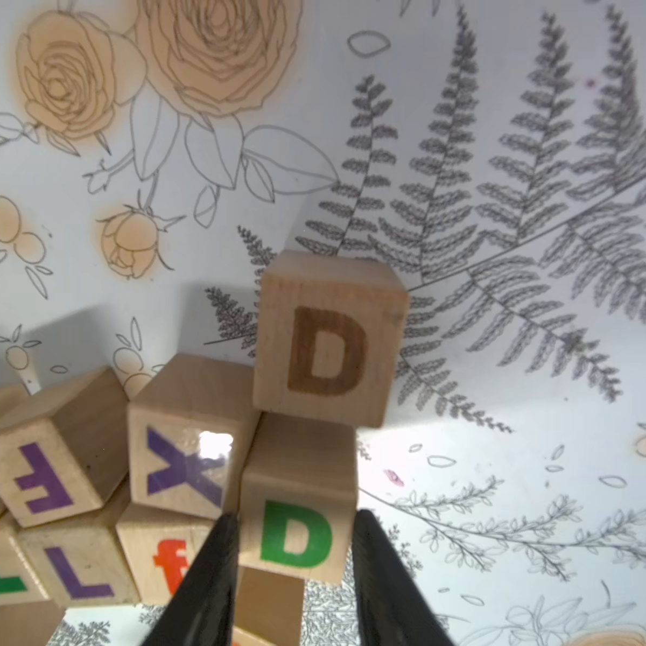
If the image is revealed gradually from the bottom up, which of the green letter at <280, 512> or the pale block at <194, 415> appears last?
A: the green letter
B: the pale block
B
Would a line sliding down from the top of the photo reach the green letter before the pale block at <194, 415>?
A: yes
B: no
B
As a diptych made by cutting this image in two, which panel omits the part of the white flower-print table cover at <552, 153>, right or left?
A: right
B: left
B
